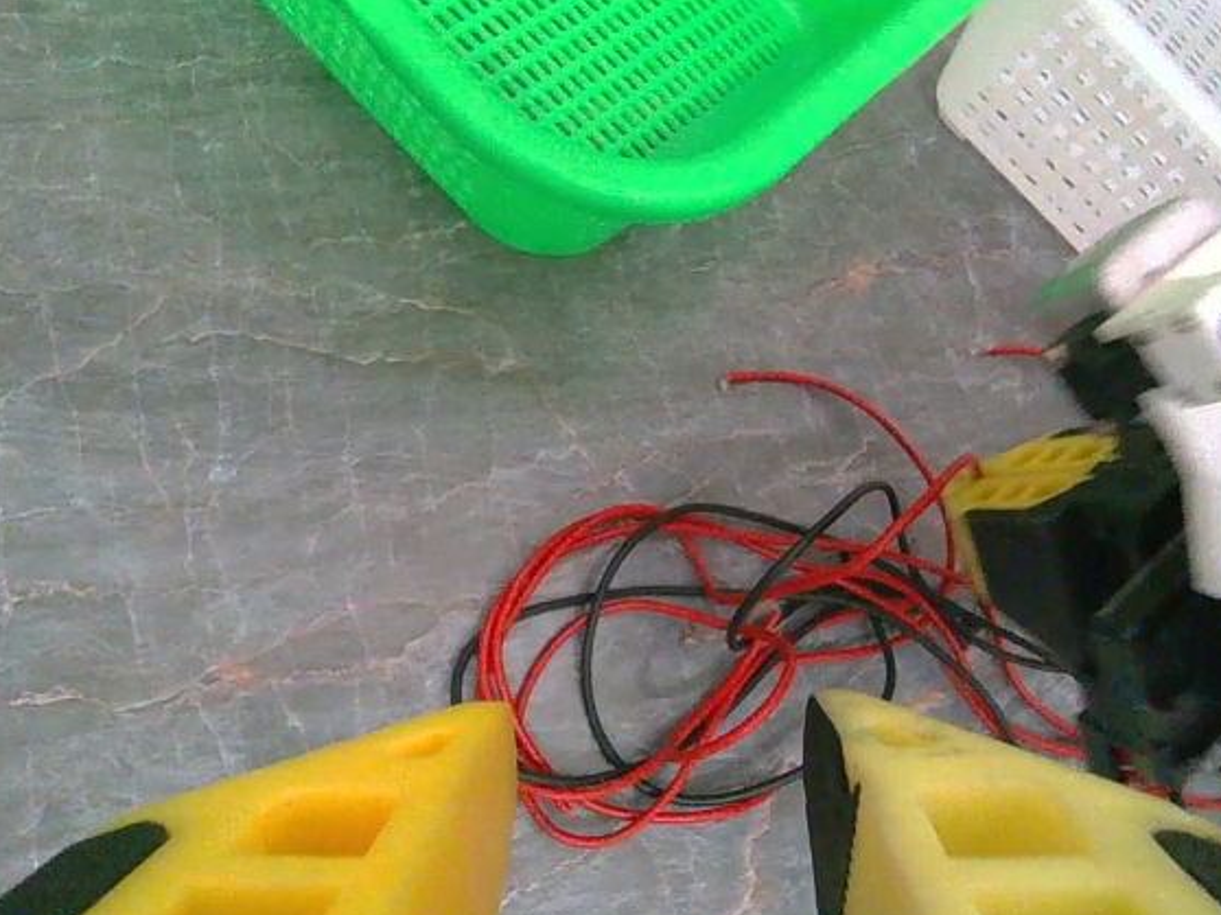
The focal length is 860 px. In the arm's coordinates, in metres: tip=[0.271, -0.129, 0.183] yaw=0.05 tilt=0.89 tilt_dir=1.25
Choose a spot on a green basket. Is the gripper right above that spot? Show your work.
Green basket: pixel (596, 62)
Spot straight below the gripper: (421, 742)
Error right in the image ≈ 0.046 m
Error up in the image ≈ 0.250 m
Image right, in the arm's axes = (cos(yaw), sin(yaw)) = (cos(0.05), sin(0.05)) = (0.999, 0.050)
Image up, in the arm's axes = (-sin(yaw), cos(yaw)) = (-0.050, 0.999)
Move = error right × image right + error up × image up = 0.046 × (0.999, 0.050) + 0.250 × (-0.050, 0.999) = (0.033, 0.252) m
Goal = tip + move = (0.271, -0.129) + (0.033, 0.252) = (0.304, 0.123) m
Distance to move = √(0.033² + 0.252²) = 0.254 m
Lined up (within 0.02 m)? 0.254 ≥ 0.02, so no
